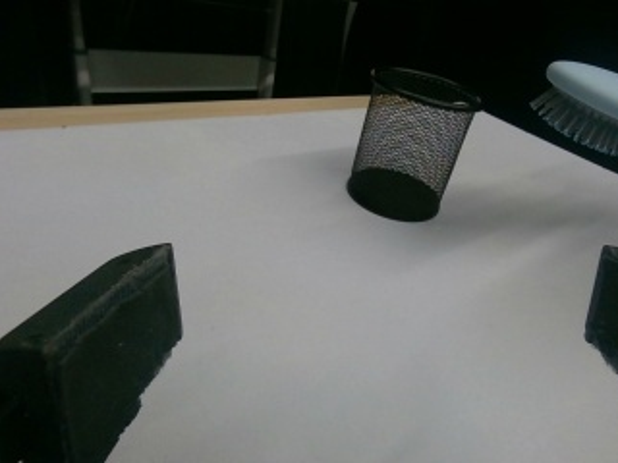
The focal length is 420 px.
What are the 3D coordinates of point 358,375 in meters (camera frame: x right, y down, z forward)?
(0.025, 0.072, 0.207)

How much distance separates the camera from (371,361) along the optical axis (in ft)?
0.706

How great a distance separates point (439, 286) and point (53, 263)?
0.228 metres

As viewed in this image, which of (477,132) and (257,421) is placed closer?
(257,421)

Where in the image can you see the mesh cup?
(410, 145)

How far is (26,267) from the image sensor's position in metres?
0.230

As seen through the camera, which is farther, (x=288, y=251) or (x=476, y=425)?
(x=288, y=251)

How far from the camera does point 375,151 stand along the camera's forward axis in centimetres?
31.9

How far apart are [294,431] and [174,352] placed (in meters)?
0.067

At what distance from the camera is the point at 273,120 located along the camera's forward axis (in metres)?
0.460

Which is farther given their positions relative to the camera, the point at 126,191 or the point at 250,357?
the point at 126,191

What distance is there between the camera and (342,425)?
0.603 feet

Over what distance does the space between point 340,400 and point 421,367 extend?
0.051 metres

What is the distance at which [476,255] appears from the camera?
1.029 ft

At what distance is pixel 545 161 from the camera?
1.720 ft

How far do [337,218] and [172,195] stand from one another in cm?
12.0

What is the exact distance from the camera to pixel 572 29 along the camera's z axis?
117.5cm

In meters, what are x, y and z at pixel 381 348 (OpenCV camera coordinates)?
(0.039, 0.063, 0.224)
